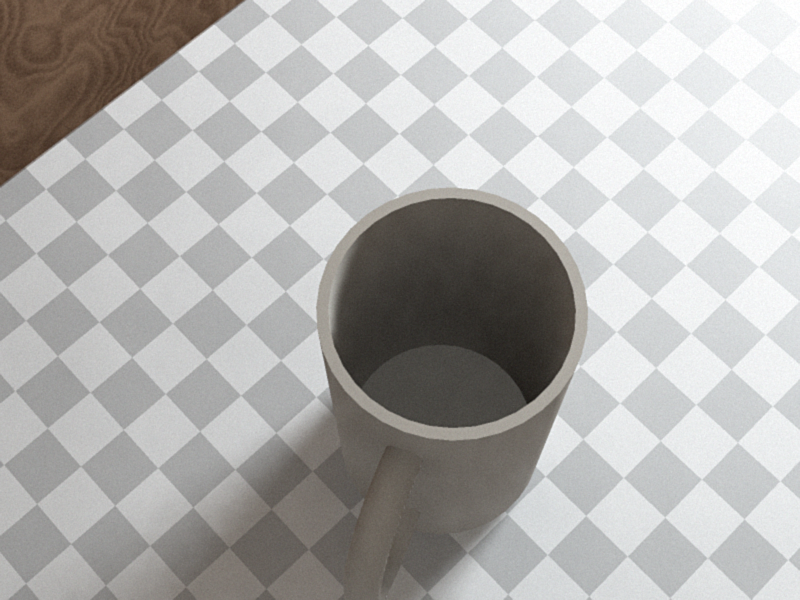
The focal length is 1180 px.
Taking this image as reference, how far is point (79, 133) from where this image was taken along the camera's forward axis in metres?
0.440

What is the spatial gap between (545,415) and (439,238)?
0.200ft

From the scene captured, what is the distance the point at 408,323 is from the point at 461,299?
23 mm

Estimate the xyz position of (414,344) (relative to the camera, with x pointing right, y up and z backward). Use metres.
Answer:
(0.005, -0.015, -0.399)

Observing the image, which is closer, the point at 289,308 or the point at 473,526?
the point at 473,526

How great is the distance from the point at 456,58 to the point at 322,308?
0.191 metres

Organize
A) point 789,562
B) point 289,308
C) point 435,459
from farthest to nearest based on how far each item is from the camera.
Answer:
point 289,308 → point 789,562 → point 435,459

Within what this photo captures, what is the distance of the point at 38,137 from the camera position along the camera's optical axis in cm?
58.1

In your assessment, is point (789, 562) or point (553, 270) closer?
point (553, 270)

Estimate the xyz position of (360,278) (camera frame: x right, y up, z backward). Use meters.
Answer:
(-0.011, 0.006, -0.320)

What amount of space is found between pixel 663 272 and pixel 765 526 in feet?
0.306

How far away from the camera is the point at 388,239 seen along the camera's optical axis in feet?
1.028

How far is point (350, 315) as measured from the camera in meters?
0.332

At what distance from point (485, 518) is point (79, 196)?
0.187 m

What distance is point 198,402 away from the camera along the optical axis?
0.400 metres

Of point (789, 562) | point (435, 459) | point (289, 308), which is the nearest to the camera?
point (435, 459)

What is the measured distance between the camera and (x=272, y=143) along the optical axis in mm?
437

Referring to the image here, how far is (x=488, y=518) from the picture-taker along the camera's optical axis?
1.238ft

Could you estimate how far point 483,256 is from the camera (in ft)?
1.084

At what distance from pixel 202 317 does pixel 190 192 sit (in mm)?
49

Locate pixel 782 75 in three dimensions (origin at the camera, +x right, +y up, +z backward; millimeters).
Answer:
(145, 85, -447)

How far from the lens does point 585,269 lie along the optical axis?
41.7 centimetres
